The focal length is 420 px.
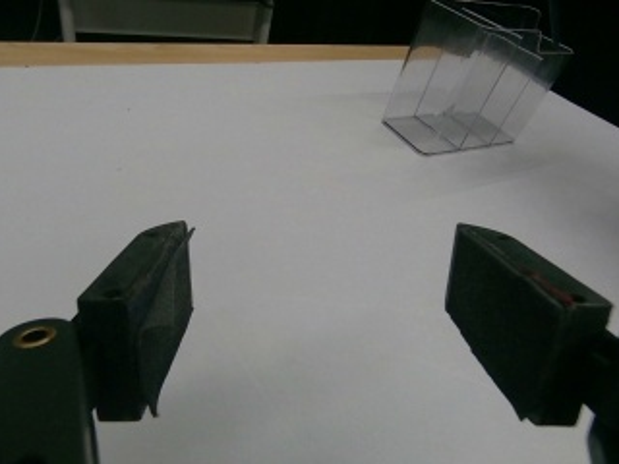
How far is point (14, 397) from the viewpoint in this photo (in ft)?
0.164

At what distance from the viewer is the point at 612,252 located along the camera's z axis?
31.3 cm

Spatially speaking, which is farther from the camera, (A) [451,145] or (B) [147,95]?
(A) [451,145]

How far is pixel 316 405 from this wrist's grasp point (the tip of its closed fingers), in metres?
0.083

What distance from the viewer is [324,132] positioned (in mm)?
341

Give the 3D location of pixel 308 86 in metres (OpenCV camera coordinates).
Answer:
(-0.002, -0.140, 0.402)

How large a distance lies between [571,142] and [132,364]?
0.504 meters

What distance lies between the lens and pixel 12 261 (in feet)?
0.584

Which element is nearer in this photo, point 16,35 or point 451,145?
point 451,145

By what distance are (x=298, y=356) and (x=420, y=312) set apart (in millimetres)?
74

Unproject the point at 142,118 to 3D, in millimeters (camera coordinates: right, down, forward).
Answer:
(-119, -81, 290)

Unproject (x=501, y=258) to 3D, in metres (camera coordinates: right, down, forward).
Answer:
(0.037, 0.005, 0.084)

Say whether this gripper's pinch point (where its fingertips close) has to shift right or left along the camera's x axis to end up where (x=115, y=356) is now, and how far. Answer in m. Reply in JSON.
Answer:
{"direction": "left", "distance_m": 0.032}

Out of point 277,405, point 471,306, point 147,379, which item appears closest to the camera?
point 147,379

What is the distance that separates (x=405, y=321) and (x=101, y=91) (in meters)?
0.269

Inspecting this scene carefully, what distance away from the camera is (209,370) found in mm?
167

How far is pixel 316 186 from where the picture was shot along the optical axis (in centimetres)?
28.2

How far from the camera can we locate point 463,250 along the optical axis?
3.80 inches

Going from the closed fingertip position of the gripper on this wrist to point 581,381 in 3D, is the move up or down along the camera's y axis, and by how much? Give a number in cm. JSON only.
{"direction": "down", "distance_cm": 1.8}

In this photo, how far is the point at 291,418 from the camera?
16.2 cm

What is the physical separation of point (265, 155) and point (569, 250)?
0.721ft

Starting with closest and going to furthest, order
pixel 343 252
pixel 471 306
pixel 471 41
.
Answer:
1. pixel 471 306
2. pixel 343 252
3. pixel 471 41

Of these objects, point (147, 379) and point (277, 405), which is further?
point (277, 405)

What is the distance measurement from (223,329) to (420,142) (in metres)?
0.243

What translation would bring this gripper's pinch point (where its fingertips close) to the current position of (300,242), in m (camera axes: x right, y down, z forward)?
(-0.007, -0.002, 0.124)

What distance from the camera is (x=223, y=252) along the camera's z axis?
21.7cm

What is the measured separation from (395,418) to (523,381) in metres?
0.107
